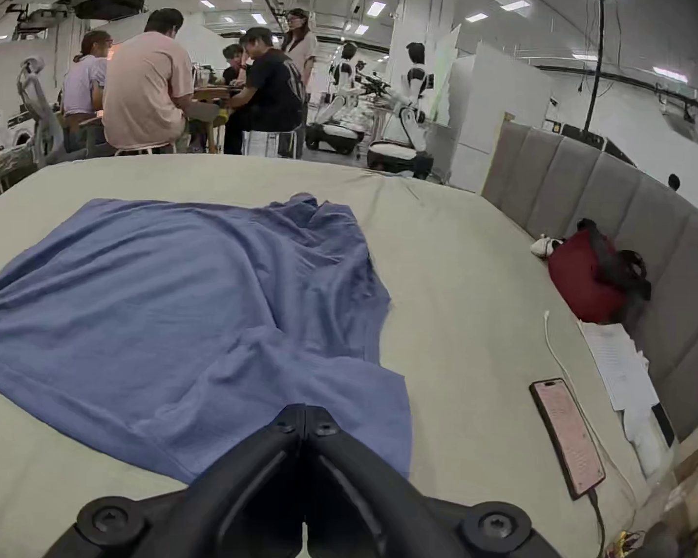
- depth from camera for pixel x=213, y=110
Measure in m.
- about 1.500 meters
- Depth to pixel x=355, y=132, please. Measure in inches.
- about 144.2 inches
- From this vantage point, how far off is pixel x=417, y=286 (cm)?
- about 42.9 centimeters
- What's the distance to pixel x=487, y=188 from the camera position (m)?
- about 1.041 meters
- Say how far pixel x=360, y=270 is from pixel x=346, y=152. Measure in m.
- about 3.598 meters
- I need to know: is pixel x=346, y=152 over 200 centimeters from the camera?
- yes
